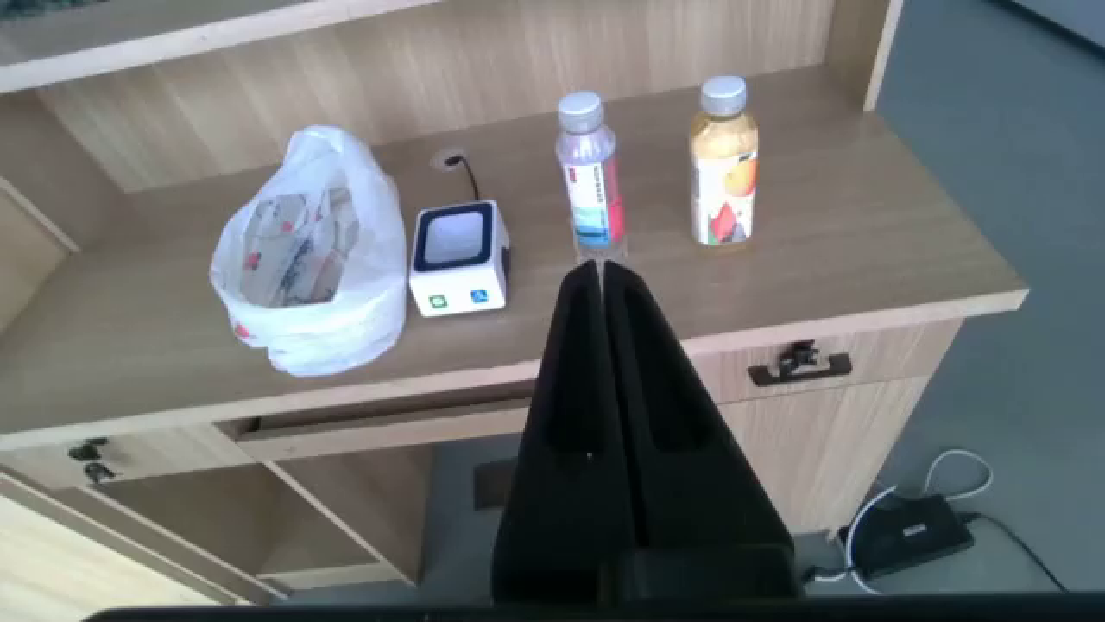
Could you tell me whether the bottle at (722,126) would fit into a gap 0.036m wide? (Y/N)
N
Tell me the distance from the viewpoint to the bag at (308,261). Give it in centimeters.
approx. 71.4cm
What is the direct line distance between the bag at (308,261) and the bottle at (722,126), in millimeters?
approx. 520mm
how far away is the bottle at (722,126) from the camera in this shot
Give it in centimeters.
approx. 51.4cm
